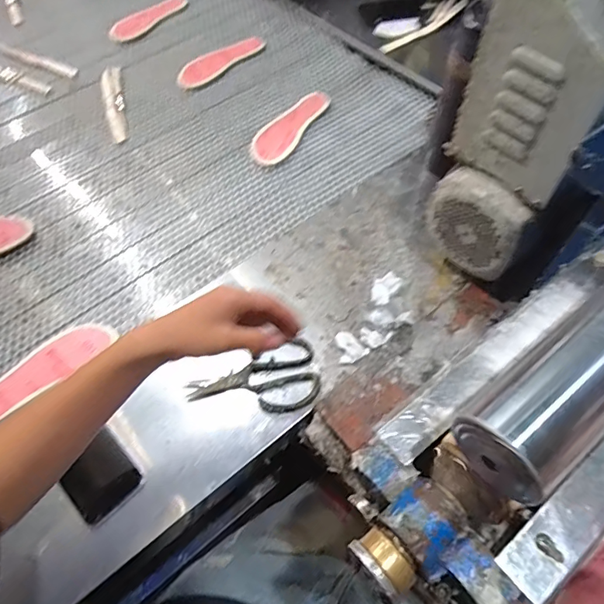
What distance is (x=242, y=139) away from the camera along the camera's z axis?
90.7 centimetres

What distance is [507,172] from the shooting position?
54.0 centimetres

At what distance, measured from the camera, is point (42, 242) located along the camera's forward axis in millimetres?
789

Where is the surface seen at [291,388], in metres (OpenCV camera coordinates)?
(-0.014, 0.114, 0.605)

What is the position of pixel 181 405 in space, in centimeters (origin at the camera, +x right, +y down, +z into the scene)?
(-15.7, 13.5, 59.9)

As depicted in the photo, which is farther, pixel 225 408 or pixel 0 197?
pixel 0 197

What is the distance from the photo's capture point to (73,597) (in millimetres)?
487

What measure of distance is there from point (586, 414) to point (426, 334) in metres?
0.386

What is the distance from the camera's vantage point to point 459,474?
0.900 ft

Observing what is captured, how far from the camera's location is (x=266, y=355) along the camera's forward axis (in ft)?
2.054

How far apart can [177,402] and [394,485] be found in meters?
0.381

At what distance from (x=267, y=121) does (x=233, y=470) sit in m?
0.681

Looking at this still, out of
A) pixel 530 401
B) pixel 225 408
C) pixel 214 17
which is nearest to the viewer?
pixel 530 401

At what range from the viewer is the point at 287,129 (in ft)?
2.978

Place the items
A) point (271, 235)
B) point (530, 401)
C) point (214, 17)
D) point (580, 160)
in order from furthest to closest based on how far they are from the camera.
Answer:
point (214, 17)
point (271, 235)
point (580, 160)
point (530, 401)

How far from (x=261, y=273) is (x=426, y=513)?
1.593 ft

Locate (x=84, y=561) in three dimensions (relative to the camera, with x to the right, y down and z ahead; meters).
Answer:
(-0.239, 0.286, 0.506)

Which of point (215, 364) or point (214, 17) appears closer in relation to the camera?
point (215, 364)

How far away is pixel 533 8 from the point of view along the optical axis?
0.414 metres

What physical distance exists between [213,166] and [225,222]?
5.46 inches

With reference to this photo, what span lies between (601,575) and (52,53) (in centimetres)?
133.6

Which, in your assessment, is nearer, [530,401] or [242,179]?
[530,401]

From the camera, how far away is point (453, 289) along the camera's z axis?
0.666m
